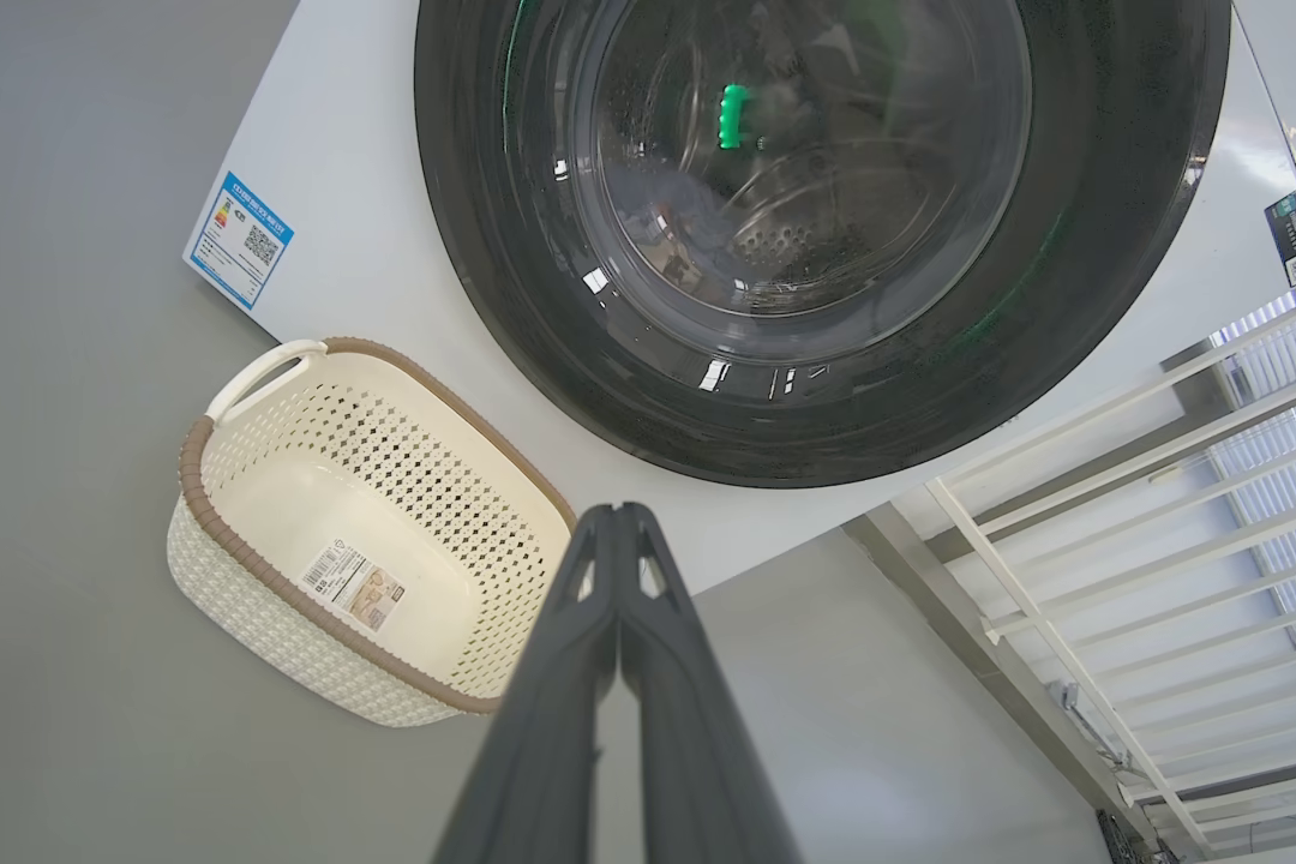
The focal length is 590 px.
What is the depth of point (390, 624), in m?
0.488
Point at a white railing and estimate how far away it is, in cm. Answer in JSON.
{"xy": [1211, 550], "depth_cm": 135.5}
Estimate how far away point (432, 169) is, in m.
0.390
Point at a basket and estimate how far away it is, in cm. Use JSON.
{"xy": [263, 474], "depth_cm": 47.7}
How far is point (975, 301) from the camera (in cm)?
37.1
